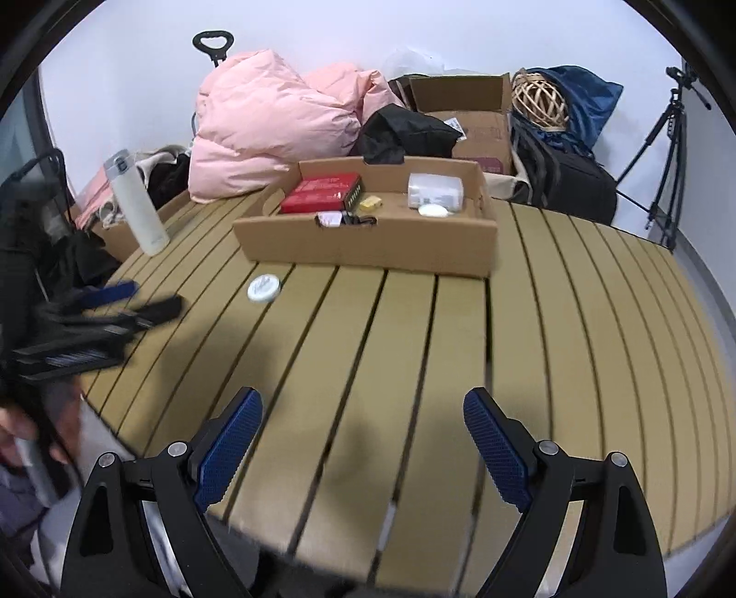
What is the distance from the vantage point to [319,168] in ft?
1.409

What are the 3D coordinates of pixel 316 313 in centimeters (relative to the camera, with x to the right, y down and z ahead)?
(-4.8, 0.2, 28.6)

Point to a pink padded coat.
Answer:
(275,129)

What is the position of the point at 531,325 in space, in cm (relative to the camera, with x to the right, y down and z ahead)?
(16.4, 1.4, 24.0)

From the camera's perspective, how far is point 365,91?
1.447 ft

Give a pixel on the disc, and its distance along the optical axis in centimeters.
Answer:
(264,289), 30.3 centimeters

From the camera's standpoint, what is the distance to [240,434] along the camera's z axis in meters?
0.088

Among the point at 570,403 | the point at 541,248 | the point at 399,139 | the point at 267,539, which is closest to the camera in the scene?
the point at 267,539

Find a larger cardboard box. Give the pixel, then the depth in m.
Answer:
[465,118], 0.471 m

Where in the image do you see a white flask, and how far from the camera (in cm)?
(135, 207), 35.4 cm

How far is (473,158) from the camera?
1.664 feet

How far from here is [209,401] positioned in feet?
0.731

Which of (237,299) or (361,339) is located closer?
(361,339)

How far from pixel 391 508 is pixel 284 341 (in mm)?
174

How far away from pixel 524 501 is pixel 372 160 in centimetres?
51.8

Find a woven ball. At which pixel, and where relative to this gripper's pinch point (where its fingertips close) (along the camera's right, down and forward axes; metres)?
[537,101], offset (0.479, -0.615, 0.371)

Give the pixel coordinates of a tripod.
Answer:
(675, 107)

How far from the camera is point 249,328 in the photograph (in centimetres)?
27.7

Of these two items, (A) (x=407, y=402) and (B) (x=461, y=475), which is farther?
(A) (x=407, y=402)

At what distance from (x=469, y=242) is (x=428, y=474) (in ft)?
0.681

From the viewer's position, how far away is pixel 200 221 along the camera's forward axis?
48.9cm

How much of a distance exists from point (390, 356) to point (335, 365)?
0.155 feet

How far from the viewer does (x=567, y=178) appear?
0.468 meters
